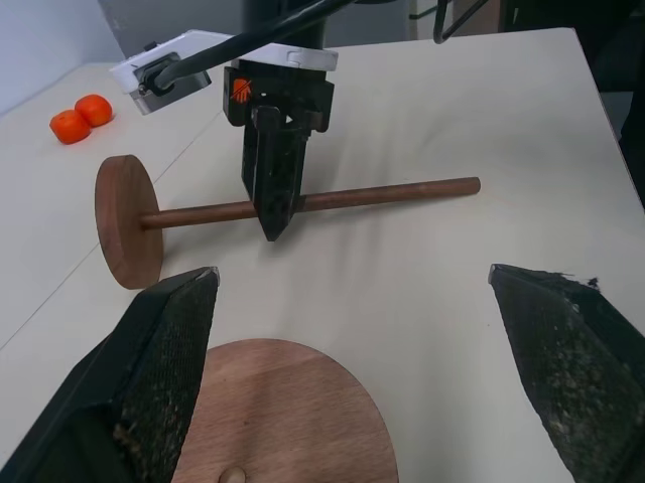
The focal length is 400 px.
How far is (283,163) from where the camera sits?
0.218 metres

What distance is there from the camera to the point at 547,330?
7.7cm

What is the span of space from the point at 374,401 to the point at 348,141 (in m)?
0.244

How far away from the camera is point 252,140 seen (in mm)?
226

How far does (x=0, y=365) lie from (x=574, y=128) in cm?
45.6

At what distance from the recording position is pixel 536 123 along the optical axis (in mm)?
336

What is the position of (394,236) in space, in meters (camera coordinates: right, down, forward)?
(0.048, -0.005, 0.268)

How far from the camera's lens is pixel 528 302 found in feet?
0.277

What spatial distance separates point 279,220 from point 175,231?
11.5 centimetres

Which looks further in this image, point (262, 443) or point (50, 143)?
point (50, 143)

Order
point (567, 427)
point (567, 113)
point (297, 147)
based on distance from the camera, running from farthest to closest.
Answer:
point (567, 113), point (297, 147), point (567, 427)

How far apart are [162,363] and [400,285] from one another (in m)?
0.187

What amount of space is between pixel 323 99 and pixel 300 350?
13.5 cm

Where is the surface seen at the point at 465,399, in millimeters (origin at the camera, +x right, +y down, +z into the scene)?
(67, 74, 186)

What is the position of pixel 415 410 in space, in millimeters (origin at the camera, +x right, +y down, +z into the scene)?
(44, 79, 187)

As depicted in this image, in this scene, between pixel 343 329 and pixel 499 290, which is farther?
pixel 343 329

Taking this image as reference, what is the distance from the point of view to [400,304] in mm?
230

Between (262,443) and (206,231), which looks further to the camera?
(206,231)

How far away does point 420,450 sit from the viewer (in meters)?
0.175

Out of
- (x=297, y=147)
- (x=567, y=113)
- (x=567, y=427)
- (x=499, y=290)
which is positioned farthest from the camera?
(x=567, y=113)

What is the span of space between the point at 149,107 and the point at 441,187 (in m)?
0.188

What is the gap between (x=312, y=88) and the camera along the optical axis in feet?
0.687

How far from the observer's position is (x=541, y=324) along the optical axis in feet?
0.259
